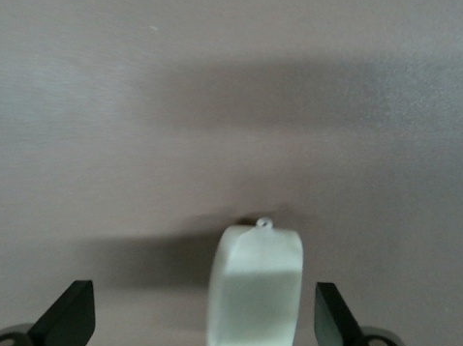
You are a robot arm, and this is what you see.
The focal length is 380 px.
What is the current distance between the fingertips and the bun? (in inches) 0.9 in
